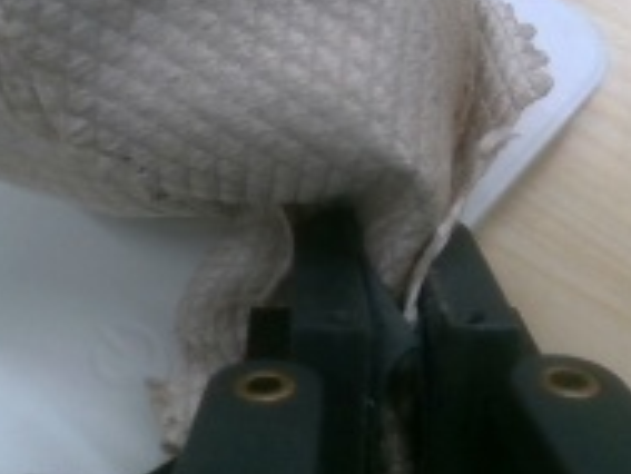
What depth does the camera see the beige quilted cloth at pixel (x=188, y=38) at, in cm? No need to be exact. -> 8
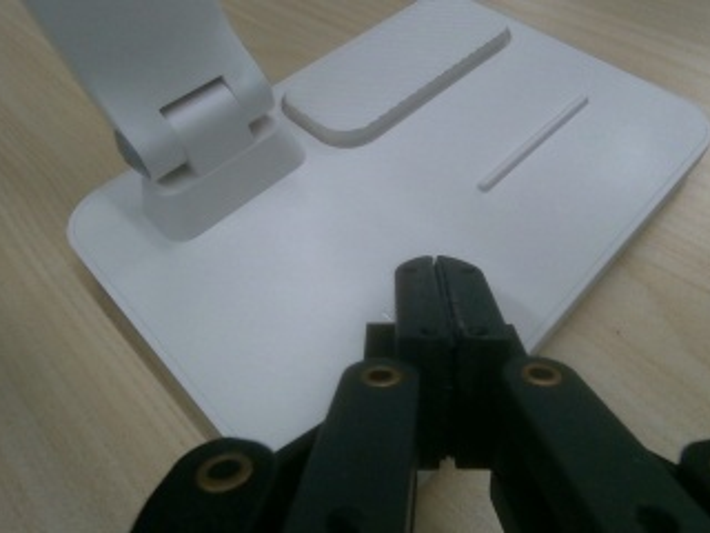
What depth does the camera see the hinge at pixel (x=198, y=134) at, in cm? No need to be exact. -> 12
